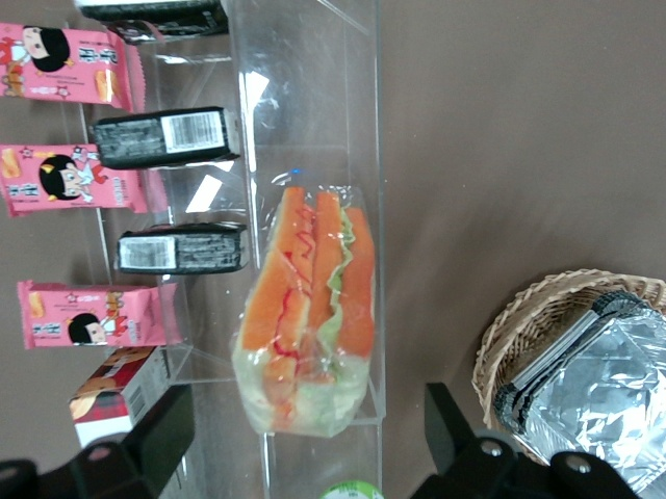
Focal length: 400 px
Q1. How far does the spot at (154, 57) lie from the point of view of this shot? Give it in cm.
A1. 31.9 cm

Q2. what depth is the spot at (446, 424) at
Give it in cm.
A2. 10.8 cm

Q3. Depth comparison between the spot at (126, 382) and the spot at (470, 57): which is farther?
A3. the spot at (470, 57)

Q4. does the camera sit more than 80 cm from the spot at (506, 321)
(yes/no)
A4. no

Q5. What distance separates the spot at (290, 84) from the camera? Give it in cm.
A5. 31.6 cm

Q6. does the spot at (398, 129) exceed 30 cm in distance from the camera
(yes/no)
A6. yes

